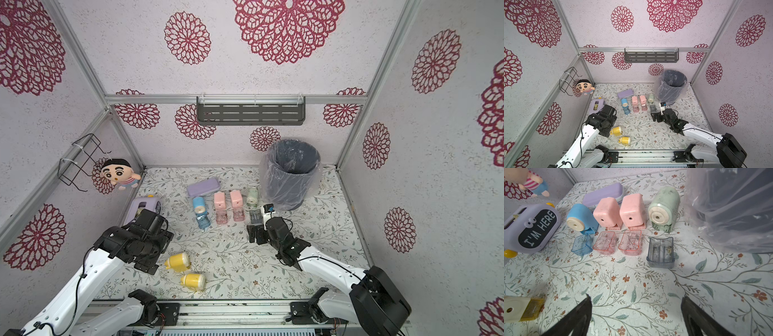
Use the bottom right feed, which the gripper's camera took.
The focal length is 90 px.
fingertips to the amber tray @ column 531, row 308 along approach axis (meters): 0.087
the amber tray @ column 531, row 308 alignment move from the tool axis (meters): left: 0.272 and down: 0.145
